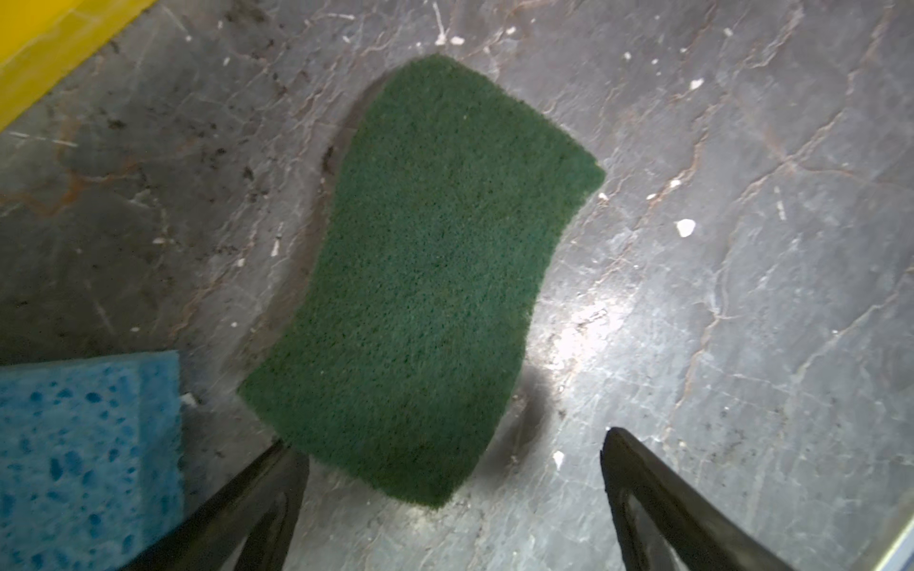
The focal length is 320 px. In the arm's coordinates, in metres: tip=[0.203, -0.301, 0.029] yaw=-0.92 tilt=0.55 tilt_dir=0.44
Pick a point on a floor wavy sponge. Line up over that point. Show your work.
Floor wavy sponge: pixel (425, 277)
Where the gripper would land: (450, 432)
Gap right in the picture ≈ -0.009 m
Gap up in the picture ≈ 0.049 m
Picture right, in the arm's axes = (cos(yaw), sin(yaw)) = (cos(-0.92), sin(-0.92)) = (0.606, -0.796)
Picture up, in the arm's axes = (-sin(yaw), cos(yaw)) = (0.796, 0.606)
Move = gap right × picture right + gap up × picture up = -0.009 × (0.606, -0.796) + 0.049 × (0.796, 0.606) = (0.034, 0.037) m
Target = tip + move = (0.203, -0.301) + (0.034, 0.037) = (0.237, -0.264) m
Distance to move = √(0.034² + 0.037²) = 0.050 m
Lined up already (within 0.02 m)? 0.050 ≥ 0.02, so no
